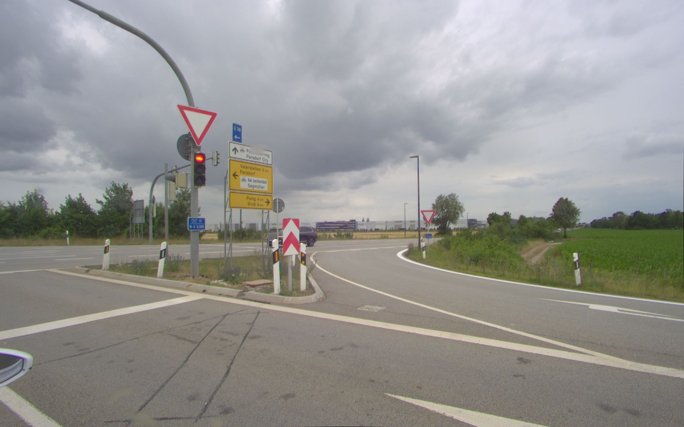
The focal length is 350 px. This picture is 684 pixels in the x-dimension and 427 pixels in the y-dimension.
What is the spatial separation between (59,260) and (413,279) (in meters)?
14.4

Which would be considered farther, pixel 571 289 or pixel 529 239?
pixel 529 239

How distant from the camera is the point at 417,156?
26466 millimetres

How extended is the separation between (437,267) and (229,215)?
9576mm

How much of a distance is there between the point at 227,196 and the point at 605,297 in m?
11.4

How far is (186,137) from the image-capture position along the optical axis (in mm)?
10082

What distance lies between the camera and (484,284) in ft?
34.5

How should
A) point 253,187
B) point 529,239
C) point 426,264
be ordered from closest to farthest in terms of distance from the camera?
point 253,187, point 426,264, point 529,239

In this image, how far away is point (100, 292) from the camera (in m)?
7.80

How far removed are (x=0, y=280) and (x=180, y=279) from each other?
493 cm

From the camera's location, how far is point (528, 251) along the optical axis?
51.6 metres

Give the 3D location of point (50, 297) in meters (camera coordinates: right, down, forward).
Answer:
(-5.98, 1.53, 7.17)

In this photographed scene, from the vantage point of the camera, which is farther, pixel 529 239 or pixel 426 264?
pixel 529 239

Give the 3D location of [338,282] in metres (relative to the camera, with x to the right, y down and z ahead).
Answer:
(-0.09, 1.61, 9.37)

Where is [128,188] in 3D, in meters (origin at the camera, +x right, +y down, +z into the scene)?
(-25.43, -3.64, 41.62)

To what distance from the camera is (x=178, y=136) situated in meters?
9.81

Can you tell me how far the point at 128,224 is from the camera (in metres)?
39.4

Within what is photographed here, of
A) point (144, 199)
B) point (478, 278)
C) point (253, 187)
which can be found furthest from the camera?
point (144, 199)

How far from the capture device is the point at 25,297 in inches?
283

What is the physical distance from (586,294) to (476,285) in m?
2.67

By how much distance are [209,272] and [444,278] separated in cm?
749

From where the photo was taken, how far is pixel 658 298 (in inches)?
338

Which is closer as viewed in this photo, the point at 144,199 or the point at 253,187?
the point at 253,187
